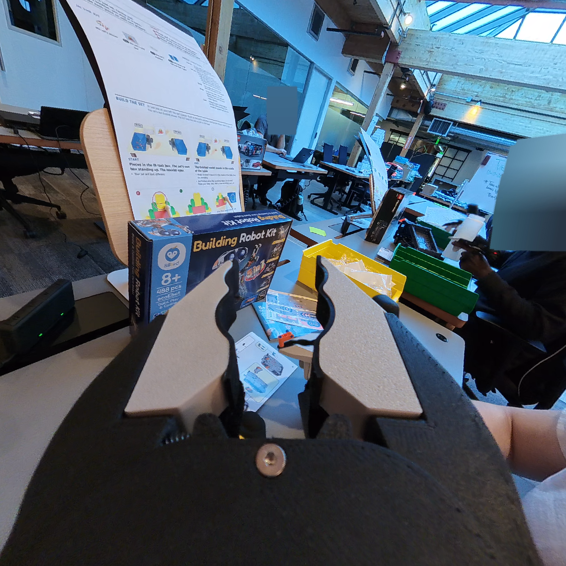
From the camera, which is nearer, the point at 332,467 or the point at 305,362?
the point at 332,467

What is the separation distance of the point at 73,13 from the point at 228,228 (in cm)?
32.4

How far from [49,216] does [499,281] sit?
2.926 metres

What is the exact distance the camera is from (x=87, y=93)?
3341 mm

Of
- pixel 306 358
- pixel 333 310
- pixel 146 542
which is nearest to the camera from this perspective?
pixel 146 542

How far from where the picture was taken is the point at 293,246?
1024 mm

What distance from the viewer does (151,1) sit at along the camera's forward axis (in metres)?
3.342

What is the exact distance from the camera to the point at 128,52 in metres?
0.370

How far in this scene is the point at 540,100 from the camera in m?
5.041

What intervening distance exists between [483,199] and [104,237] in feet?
13.610

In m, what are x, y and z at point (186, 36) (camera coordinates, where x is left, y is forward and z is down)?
(0.201, 0.520, -0.509)

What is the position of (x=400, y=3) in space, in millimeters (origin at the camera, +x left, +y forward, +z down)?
(-2002, 4377, -4786)

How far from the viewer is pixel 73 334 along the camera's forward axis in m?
0.426

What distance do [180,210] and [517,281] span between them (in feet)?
4.113

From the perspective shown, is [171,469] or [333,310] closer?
[171,469]

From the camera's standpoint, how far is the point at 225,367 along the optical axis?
0.239 feet

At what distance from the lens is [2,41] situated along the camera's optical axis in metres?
2.613

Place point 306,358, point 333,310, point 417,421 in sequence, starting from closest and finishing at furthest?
1. point 417,421
2. point 333,310
3. point 306,358

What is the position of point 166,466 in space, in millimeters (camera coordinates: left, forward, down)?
(23, 49, 36)

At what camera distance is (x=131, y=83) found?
36.7cm

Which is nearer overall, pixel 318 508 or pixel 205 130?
pixel 318 508

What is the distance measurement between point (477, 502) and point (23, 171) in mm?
2421

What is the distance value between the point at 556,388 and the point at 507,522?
4.961 ft
